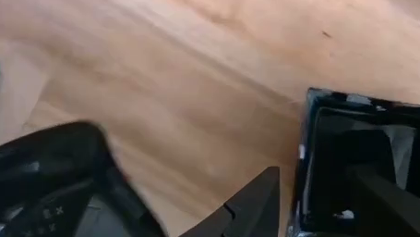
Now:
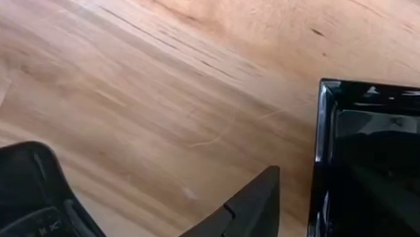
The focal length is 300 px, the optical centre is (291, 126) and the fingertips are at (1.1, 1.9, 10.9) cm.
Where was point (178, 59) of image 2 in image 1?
[205, 54]
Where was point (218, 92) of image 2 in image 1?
[239, 83]
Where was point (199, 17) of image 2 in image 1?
[226, 17]
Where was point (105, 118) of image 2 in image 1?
[138, 103]
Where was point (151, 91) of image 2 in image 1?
[181, 80]
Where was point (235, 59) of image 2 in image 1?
[255, 55]
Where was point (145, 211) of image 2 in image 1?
[162, 181]
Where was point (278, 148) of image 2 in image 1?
[288, 133]
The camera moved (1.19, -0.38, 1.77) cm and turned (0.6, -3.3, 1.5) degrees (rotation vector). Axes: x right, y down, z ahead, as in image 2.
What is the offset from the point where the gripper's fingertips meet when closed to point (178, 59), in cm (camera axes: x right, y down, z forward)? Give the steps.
Same point in image 1: (205, 54)
Lens distortion: small
Without the rotation = (205, 54) rotated by (-0.6, 3.3, -1.5) degrees = (222, 60)
Parallax in x = 222 - 178 = 44 px
Pixels from centre = 222 - 291 = -69 px
Depth = (focal length * move right - pixels from centre * move ahead) / parallax = (300 * 1.19 - (-69) * 1.77) / 44 = (357 - (-122.13)) / 44 = 479.13 / 44 = 10.9 cm
Right of the camera = (x - centre x) * depth / focal length = (178 - 291) * 10.9 / 300 = -4.1 cm
Down from the camera = (y - centre y) * depth / focal length = (59 - 126) * 10.9 / 300 = -2.4 cm
From the fingertips = (right, down, depth) - fingertips = (-4.1, -2.4, 10.9) - (1.1, 1.9, 10.9) = (-5.2, -4.3, 0.0) cm
Between the fingers? no
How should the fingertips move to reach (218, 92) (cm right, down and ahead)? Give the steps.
Same point in image 1: (239, 83)
Lens distortion: small
Without the rotation = (239, 83) rotated by (-0.6, 3.3, -1.5) degrees = (256, 88)
Parallax in x = 256 - 218 = 38 px
Pixels from centre = 256 - 291 = -35 px
Depth = (focal length * move right - pixels from centre * move ahead) / parallax = (300 * 1.19 - (-35) * 1.77) / 38 = (357 - (-61.95)) / 38 = 418.95 / 38 = 11.0 cm
Right of the camera = (x - centre x) * depth / focal length = (218 - 291) * 11.0 / 300 = -2.7 cm
Down from the camera = (y - centre y) * depth / focal length = (92 - 126) * 11.0 / 300 = -1.2 cm
From the fingertips = (right, down, depth) - fingertips = (-2.7, -1.2, 11.0) - (1.1, 1.9, 10.9) = (-3.8, -3.1, 0.1) cm
Between the fingers? no
